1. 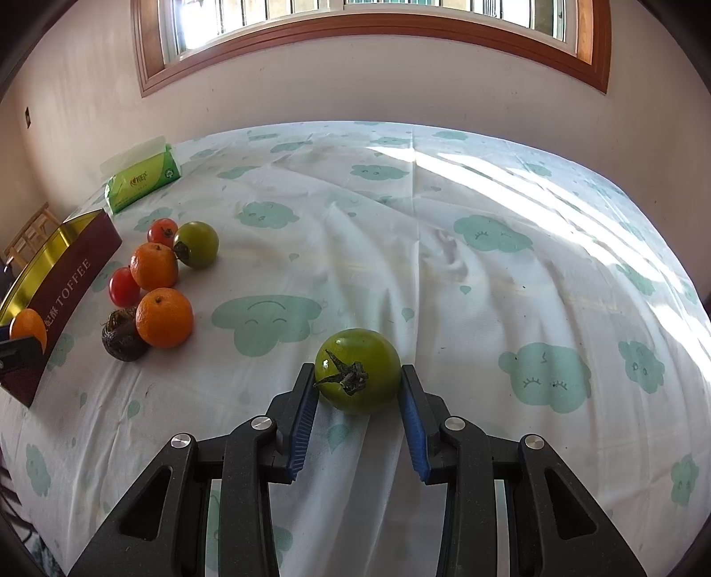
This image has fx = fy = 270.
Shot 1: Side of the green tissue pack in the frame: left.
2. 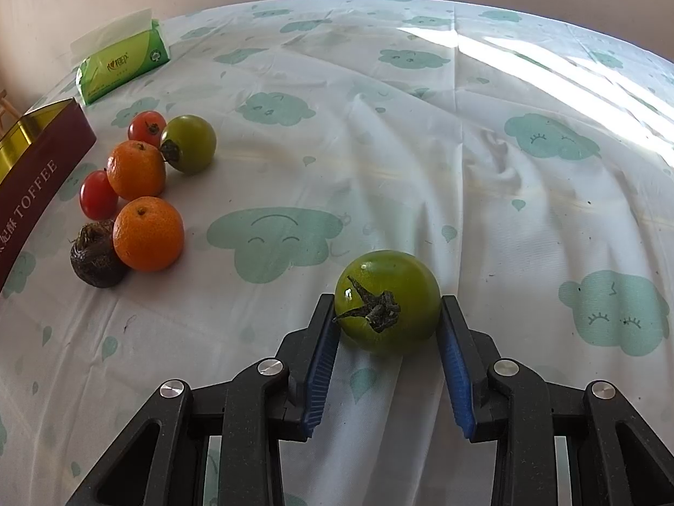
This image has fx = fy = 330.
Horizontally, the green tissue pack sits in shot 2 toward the left.
